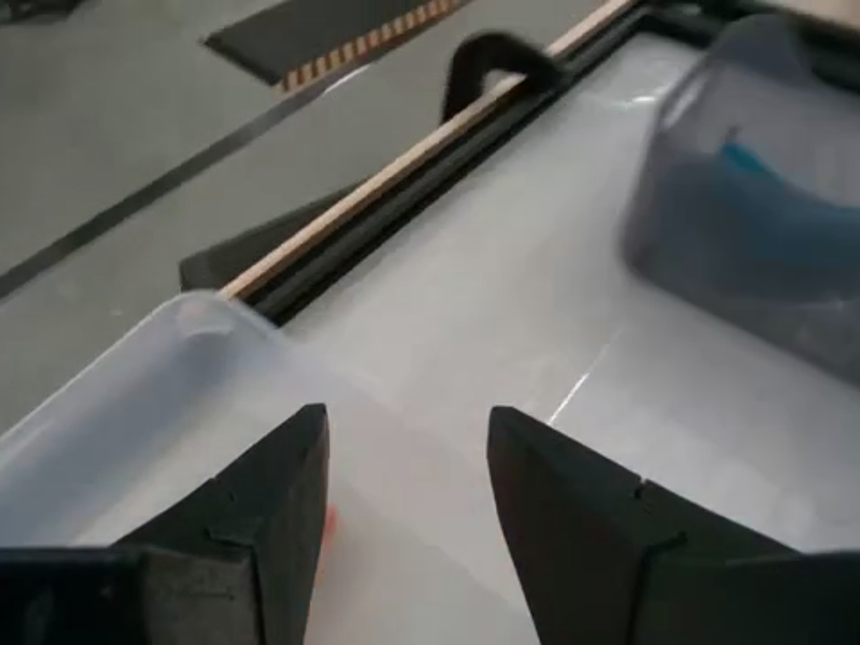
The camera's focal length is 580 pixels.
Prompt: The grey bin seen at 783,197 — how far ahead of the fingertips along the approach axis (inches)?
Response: 5.5 inches

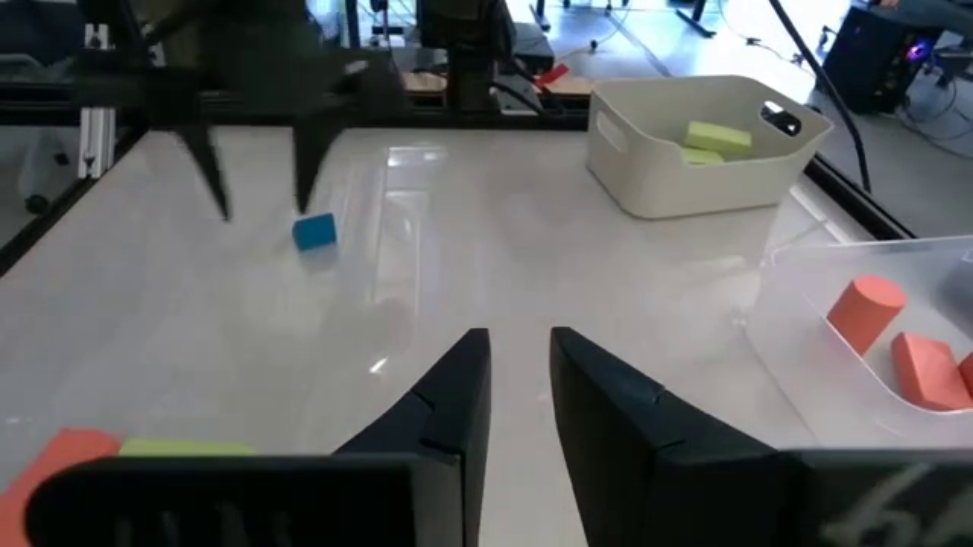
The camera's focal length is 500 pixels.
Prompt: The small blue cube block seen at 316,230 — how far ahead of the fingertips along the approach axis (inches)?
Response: 11.0 inches

